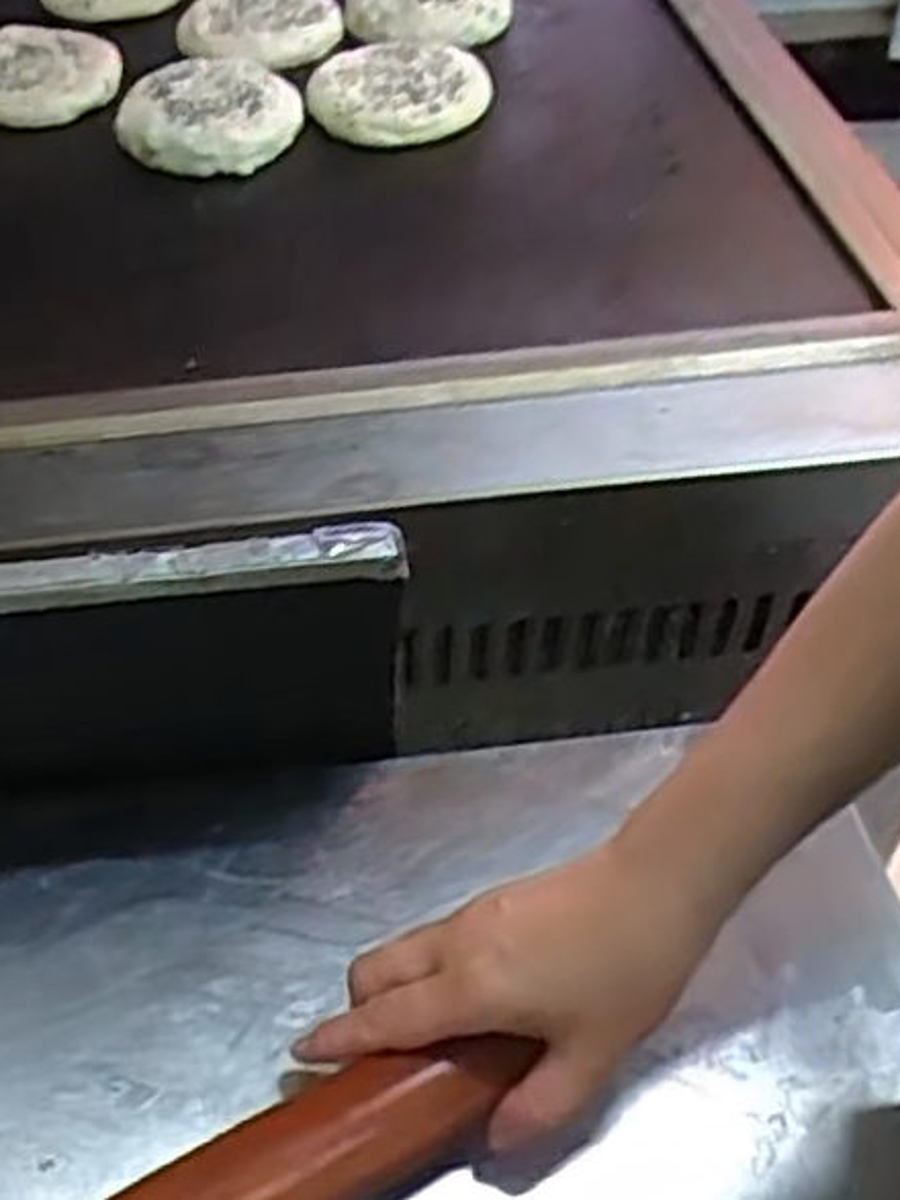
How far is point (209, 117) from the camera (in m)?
0.87
